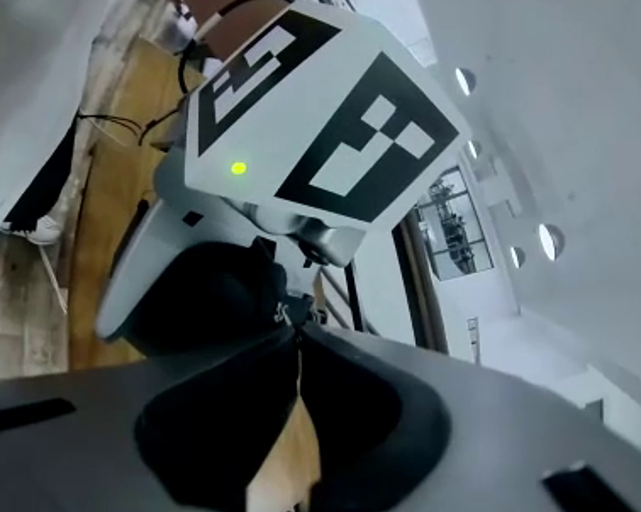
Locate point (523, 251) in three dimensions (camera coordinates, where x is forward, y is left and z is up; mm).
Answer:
(5316, -4809, -99)

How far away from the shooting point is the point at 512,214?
530.9cm

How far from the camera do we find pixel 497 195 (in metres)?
5.380

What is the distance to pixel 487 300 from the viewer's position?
619.1 cm

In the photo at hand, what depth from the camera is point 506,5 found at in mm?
2159

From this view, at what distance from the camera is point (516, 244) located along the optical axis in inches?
220.05

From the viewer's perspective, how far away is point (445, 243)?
22.951 feet

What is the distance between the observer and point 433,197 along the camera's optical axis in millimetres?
7302

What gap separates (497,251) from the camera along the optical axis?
237.25 inches

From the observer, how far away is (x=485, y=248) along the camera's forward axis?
6233 mm
